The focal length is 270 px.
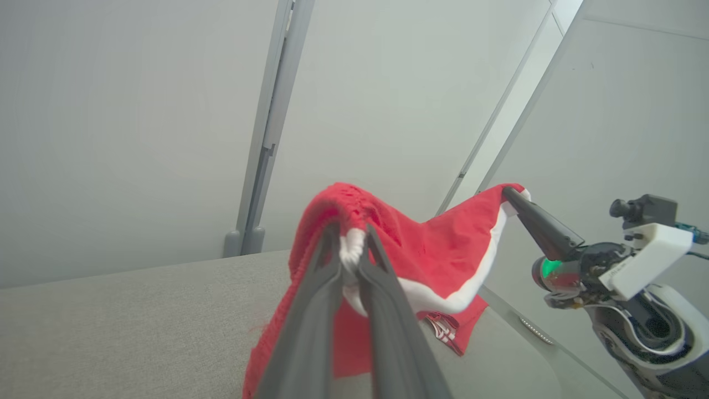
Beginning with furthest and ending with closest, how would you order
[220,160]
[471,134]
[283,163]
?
[471,134] → [283,163] → [220,160]

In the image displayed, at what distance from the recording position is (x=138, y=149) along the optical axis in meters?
0.526

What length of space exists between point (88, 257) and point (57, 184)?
0.178 metres

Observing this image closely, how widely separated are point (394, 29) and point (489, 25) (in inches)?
17.96

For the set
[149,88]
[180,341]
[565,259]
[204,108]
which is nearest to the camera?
[565,259]

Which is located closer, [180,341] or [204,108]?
[180,341]

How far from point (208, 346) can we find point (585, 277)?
0.406m

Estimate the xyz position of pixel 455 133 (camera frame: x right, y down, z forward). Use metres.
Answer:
(0.442, -0.337, 1.172)

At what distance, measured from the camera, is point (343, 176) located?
915 millimetres

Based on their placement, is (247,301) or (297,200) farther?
(297,200)

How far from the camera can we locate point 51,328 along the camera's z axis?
0.289m

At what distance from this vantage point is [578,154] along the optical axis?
878 millimetres

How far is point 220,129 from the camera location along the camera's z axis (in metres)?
0.607

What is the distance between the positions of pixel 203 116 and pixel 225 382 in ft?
1.660

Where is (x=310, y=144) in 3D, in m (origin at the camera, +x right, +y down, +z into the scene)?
(-0.120, -0.191, 0.780)

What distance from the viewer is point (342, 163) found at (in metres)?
0.888

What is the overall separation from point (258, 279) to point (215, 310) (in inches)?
3.75

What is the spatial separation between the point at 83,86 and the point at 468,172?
133.4 cm

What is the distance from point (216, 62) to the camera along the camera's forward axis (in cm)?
53.3

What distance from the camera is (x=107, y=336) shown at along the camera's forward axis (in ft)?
0.989

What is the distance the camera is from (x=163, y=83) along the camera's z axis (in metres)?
0.497

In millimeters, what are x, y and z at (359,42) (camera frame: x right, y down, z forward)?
(17, -435, 696)
